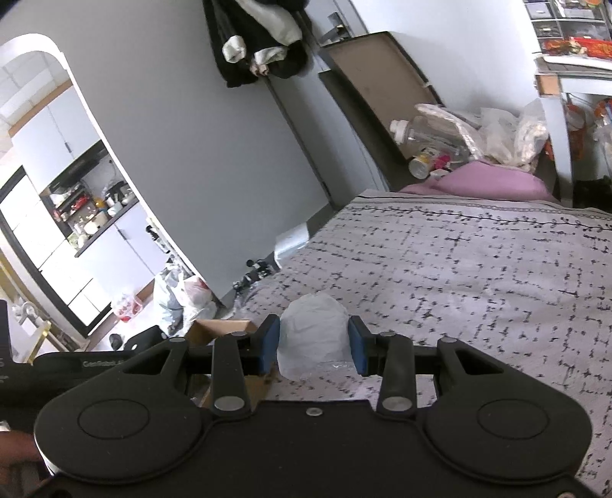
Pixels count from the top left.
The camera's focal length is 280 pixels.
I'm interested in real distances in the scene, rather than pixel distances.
The spot at (210, 293) and the spot at (536, 178) are 151.2 centimetres apart.
The spot at (536, 178) and the spot at (402, 384) differ in depth, and the closer of them is the spot at (402, 384).
The straight-line distance between the spot at (447, 120) and the spot at (402, 384) is 69.5 centimetres.
Taking depth into account, the spot at (103, 221) and the spot at (293, 266) are 230.7 centimetres apart.
In this photo, of the spot at (210, 293) and the spot at (447, 120), the one closer to the camera is the spot at (447, 120).
